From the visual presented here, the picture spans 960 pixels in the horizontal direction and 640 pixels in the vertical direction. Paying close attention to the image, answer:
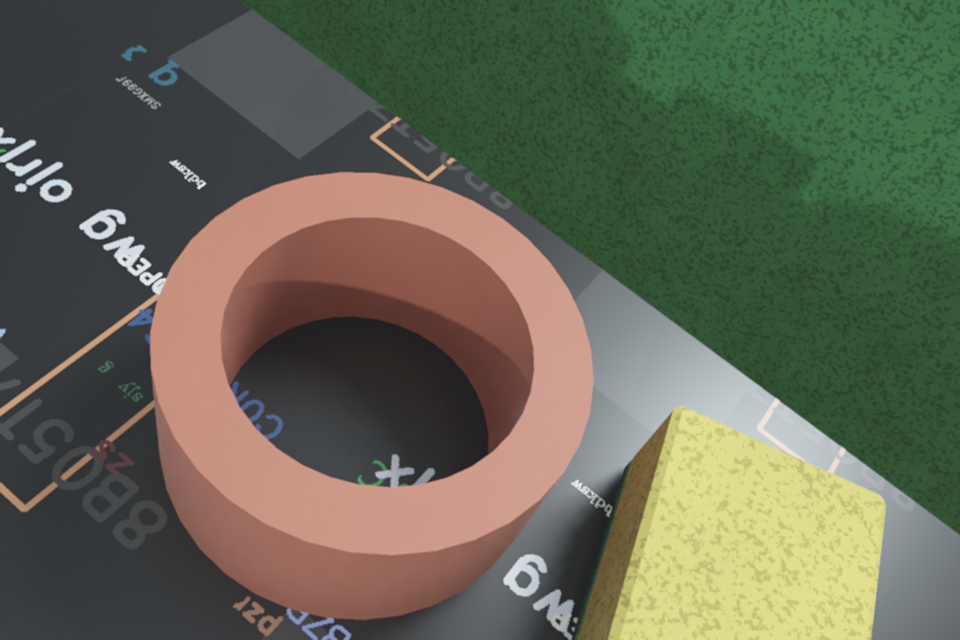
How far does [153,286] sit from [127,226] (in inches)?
0.92

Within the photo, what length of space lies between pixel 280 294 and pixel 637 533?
0.11 metres

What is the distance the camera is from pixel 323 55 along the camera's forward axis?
698 millimetres

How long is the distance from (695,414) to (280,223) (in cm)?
11.8

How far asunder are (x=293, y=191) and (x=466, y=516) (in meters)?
0.10

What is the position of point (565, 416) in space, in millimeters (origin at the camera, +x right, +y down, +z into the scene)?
(21, 23, 231)

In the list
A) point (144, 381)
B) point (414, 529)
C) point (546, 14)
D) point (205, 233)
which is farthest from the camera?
point (546, 14)

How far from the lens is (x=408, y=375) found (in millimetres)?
283

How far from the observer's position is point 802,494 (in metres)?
0.24

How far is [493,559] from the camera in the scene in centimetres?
24.5

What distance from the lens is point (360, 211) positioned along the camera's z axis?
251mm

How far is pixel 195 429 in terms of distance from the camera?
0.21 meters

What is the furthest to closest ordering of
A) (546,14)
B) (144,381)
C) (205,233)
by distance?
1. (546,14)
2. (144,381)
3. (205,233)

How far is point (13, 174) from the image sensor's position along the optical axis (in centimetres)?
29.0

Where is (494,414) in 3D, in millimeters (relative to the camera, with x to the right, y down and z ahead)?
(4, 27, 273)

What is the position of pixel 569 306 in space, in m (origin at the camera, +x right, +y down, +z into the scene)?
(0.023, -0.004, 0.250)

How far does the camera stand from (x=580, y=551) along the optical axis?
265mm

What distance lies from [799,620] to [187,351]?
0.16m

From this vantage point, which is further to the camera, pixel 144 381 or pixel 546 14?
pixel 546 14

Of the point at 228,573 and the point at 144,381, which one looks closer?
the point at 228,573

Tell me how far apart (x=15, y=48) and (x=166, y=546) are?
0.18 m

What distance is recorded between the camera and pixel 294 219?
24.5 centimetres
